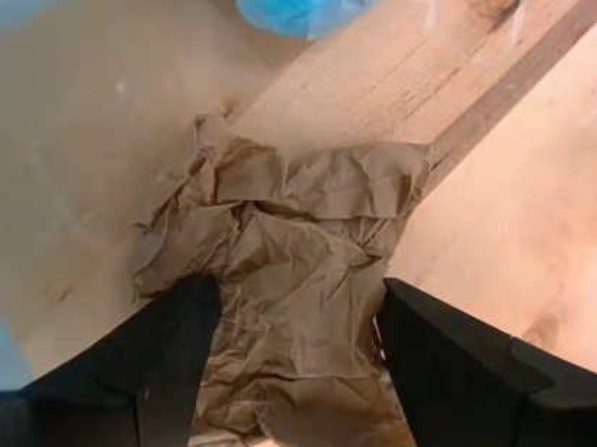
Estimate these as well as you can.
From the end effector fingertips to the brown wad at pixel (288,273) it is 0.8 inches.
